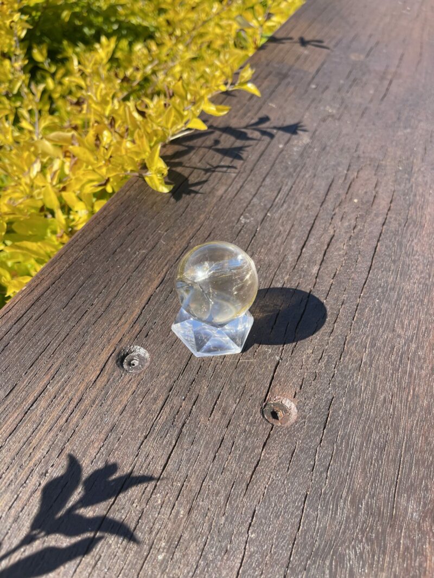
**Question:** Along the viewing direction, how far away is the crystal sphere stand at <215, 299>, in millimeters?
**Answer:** I'd say 245 millimeters.

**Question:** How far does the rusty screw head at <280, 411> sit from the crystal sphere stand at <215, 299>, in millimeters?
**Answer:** Straight line: 47 millimeters.

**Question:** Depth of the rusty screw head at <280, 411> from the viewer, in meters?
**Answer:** Around 0.237 meters.

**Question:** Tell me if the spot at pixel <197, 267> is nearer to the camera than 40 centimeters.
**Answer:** yes

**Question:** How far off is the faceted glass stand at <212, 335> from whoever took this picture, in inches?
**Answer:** 9.9 inches, roughly.

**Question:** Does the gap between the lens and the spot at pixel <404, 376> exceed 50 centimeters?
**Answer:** no

